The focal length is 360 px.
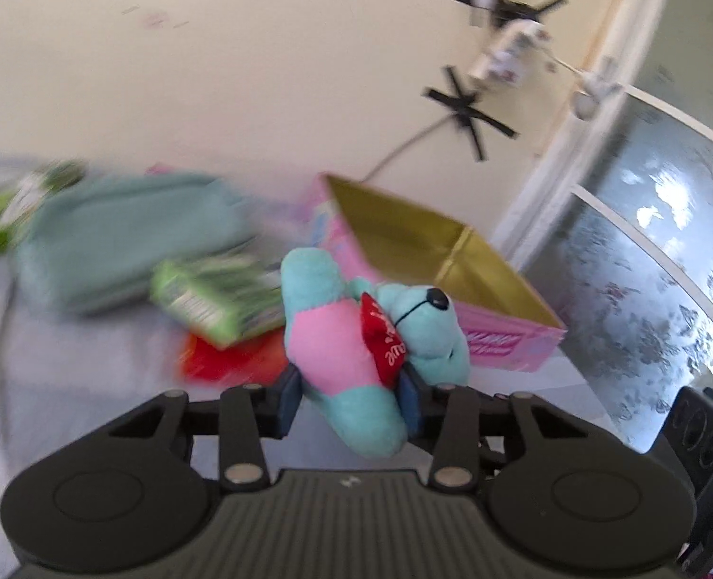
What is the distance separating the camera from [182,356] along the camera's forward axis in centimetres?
21.4

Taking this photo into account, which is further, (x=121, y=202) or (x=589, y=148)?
(x=589, y=148)

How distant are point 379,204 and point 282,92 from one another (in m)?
0.23

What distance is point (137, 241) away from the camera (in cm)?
22.7

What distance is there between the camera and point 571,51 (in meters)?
0.48

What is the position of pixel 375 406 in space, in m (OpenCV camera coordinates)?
(0.007, 0.040, 0.117)

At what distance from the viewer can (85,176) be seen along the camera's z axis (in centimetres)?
33.4

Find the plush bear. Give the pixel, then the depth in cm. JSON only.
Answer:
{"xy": [357, 336], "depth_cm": 12.4}

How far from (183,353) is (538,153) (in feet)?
2.36

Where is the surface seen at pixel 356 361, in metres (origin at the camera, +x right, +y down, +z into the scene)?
(0.000, 0.025, 0.121)

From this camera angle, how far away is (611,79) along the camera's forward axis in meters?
0.37

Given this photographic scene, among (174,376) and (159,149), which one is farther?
(159,149)

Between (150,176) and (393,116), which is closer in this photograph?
(150,176)

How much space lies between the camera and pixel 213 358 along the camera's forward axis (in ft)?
0.71

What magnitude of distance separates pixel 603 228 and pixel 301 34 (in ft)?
2.01

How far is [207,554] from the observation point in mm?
38

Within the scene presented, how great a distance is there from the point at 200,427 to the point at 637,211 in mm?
717

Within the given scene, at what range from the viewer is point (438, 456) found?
0.07 meters
